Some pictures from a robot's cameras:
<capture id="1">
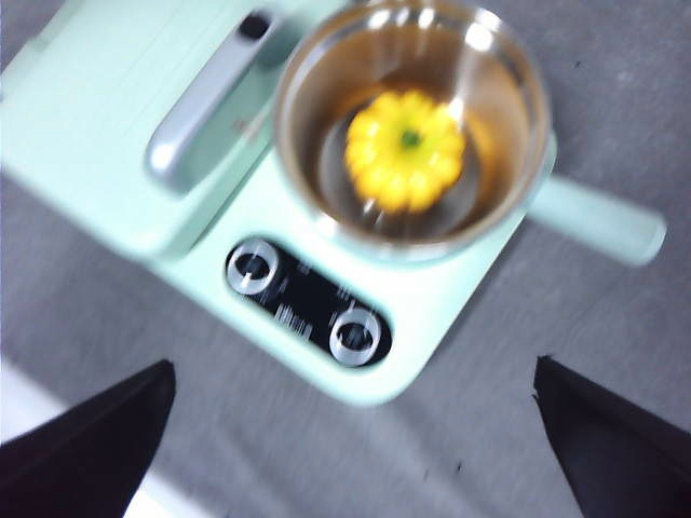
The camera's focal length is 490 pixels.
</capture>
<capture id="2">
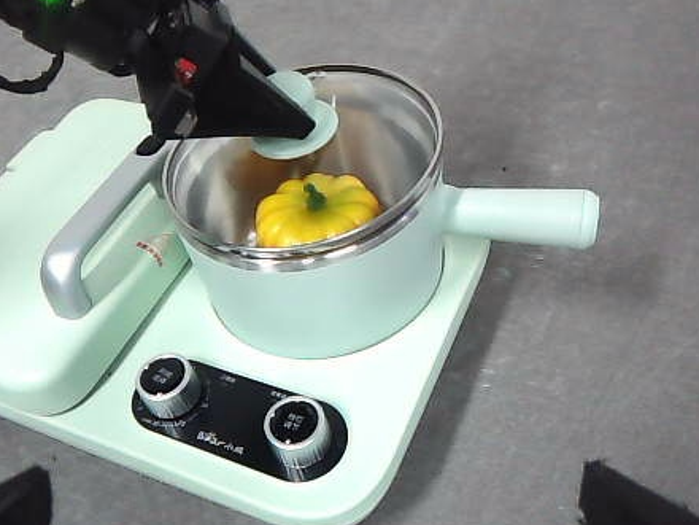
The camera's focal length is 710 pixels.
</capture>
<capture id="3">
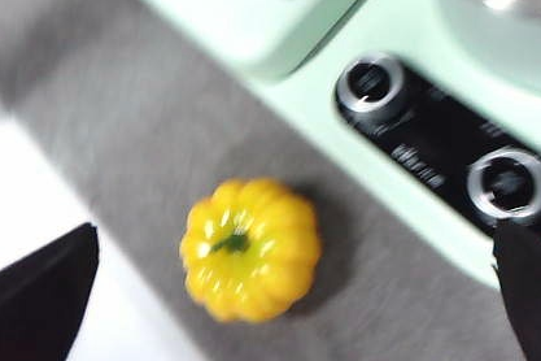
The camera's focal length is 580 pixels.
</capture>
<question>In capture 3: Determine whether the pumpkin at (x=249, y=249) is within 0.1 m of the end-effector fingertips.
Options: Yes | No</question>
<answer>No</answer>
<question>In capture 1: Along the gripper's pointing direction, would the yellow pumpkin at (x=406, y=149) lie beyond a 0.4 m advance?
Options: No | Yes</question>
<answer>No</answer>
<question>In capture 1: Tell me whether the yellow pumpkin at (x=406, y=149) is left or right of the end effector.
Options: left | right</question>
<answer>right</answer>
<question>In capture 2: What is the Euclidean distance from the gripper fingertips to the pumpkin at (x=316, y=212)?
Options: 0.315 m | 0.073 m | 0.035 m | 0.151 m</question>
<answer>0.315 m</answer>
